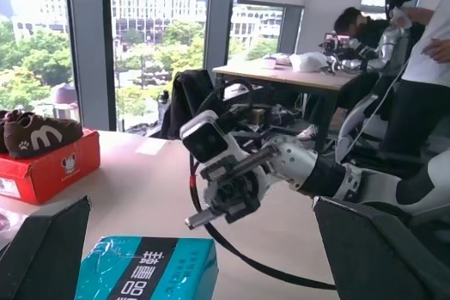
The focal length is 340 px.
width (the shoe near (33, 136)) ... 5.9 cm
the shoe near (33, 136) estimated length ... 11.3 cm
